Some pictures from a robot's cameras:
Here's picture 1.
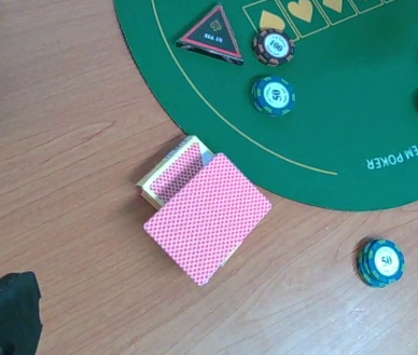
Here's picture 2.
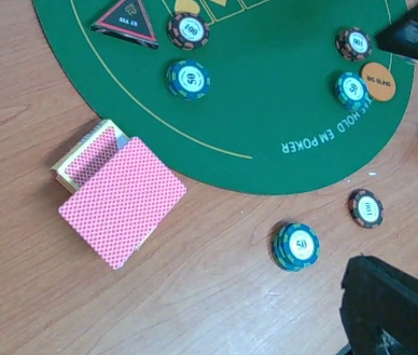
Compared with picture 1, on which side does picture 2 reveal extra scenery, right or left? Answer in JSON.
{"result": "right"}
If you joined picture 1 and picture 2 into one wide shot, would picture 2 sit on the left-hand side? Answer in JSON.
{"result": "no"}
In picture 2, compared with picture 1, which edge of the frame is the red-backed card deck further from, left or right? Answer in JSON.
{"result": "right"}
